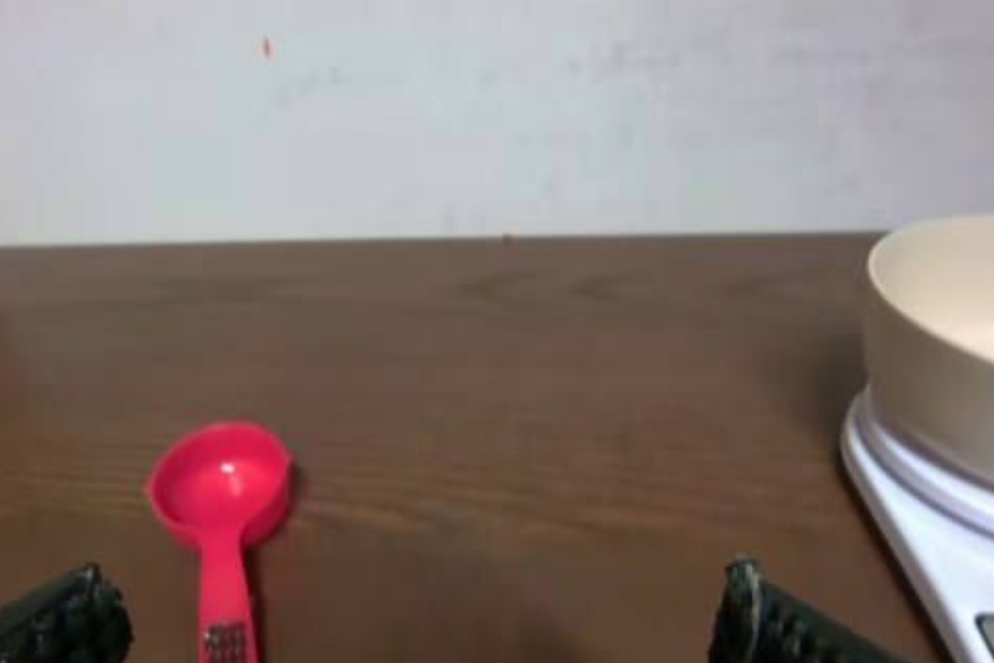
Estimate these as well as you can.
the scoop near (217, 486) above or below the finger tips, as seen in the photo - above
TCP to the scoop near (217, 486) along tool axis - 21cm
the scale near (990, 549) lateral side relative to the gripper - right
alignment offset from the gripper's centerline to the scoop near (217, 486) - 10cm left, 13cm down
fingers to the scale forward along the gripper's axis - 14cm
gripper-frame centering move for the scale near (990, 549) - 22cm right, 10cm down
